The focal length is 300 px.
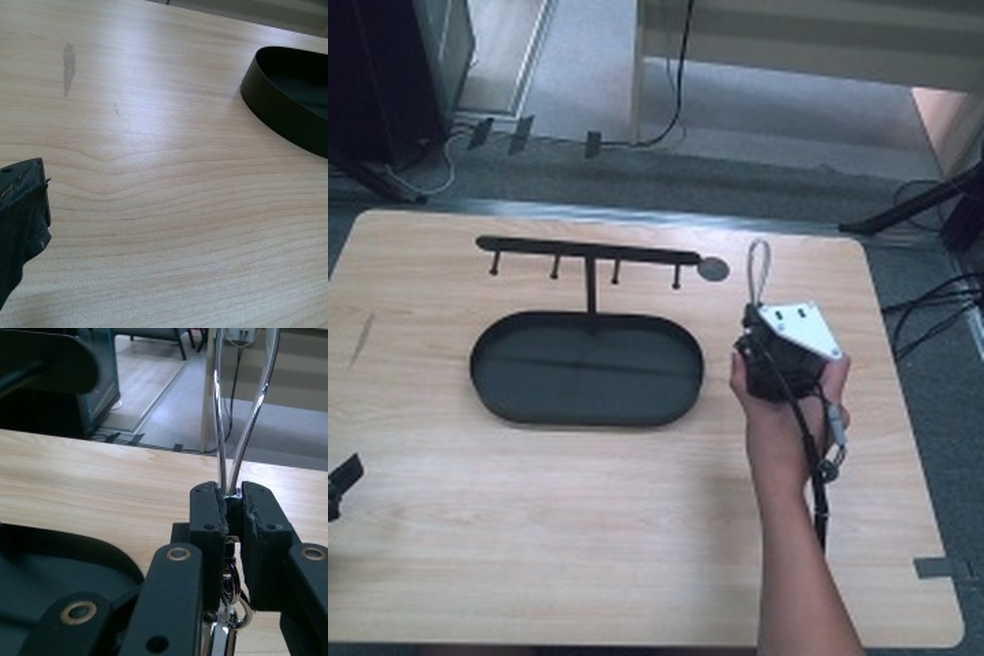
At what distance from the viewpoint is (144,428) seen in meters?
1.919

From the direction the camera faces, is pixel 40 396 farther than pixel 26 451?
Yes

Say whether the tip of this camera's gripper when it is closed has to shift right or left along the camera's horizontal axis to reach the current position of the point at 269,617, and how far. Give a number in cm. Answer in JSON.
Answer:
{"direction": "right", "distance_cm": 6.2}

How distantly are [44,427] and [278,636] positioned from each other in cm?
164.3

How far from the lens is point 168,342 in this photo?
3669 mm

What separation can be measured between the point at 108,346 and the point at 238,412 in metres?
0.901

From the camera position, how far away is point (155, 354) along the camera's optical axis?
10.623 ft

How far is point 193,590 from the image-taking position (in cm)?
5.9

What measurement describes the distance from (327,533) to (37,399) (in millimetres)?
1534

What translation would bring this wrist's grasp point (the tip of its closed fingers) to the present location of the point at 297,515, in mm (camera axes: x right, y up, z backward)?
(129, -21, -214)

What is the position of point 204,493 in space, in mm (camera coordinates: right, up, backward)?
(13, -1, -95)

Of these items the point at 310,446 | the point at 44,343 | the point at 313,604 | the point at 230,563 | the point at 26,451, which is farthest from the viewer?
the point at 310,446

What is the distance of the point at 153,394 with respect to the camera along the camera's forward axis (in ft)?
7.745

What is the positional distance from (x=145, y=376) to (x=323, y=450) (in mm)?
1687

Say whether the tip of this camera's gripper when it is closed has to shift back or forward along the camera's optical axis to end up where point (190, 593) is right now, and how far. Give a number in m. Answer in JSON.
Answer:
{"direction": "back", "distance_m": 0.052}

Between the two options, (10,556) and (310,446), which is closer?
(10,556)

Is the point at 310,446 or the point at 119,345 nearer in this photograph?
the point at 310,446

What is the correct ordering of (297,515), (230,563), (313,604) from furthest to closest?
(297,515), (230,563), (313,604)

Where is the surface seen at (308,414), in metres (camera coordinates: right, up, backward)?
(1.081, 0.581, -2.100)

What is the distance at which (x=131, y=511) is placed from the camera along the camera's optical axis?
33.7 centimetres

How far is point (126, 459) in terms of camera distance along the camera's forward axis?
41.9 centimetres

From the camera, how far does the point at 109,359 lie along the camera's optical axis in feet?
6.093

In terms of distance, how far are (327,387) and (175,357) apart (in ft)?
7.359

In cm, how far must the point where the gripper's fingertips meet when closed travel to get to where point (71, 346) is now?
9.0

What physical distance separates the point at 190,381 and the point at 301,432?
3.731 feet

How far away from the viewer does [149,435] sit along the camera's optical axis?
6.092 ft

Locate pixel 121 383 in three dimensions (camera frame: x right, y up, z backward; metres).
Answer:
(-0.347, 0.904, -2.533)
